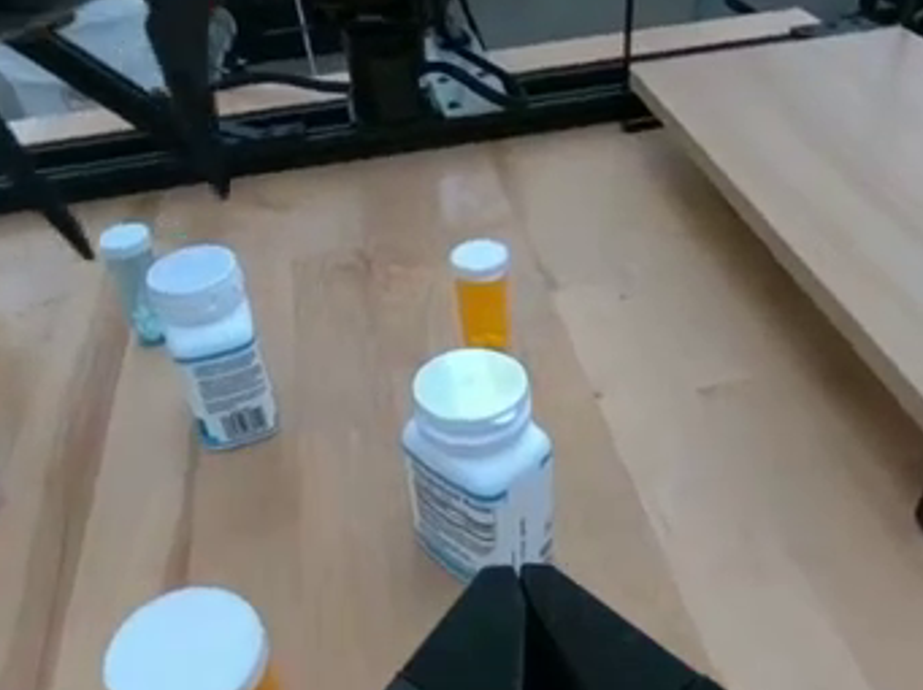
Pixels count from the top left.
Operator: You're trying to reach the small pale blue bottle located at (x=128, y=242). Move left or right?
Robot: Left!
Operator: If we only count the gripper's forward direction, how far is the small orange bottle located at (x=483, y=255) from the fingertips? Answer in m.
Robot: Looks like 0.306 m.
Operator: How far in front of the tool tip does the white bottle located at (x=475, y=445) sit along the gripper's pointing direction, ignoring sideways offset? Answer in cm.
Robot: The white bottle located at (x=475, y=445): 17.3 cm.
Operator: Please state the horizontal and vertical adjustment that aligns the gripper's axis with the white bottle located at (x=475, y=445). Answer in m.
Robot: It's 0.004 m right and 0.044 m down.
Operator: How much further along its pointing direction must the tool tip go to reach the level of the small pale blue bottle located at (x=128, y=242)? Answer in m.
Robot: Still 0.356 m.
